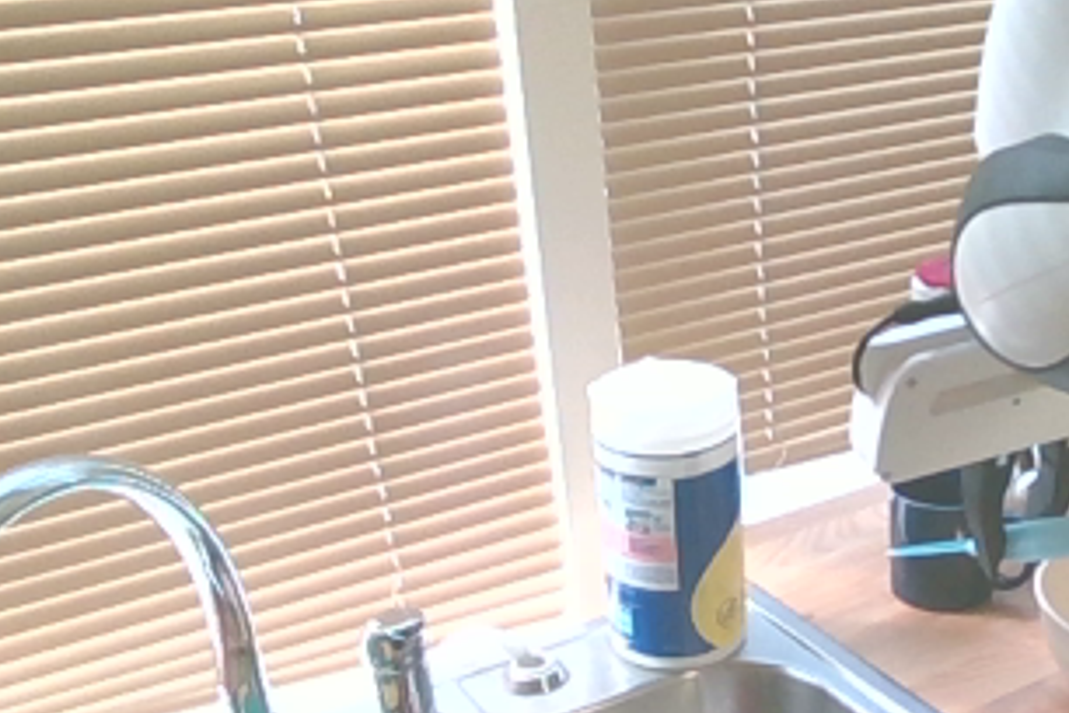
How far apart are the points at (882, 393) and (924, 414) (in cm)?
2.6
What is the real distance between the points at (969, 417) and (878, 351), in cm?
6.5
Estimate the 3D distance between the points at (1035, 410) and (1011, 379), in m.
0.027
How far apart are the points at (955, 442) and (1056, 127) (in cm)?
18.0
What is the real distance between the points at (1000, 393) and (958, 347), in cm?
4.2
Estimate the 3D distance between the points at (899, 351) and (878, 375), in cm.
1.7
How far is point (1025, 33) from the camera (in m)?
0.591
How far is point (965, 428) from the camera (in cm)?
71.6
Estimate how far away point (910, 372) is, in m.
0.682
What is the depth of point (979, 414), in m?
0.714
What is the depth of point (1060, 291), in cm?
51.3
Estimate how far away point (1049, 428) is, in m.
0.736
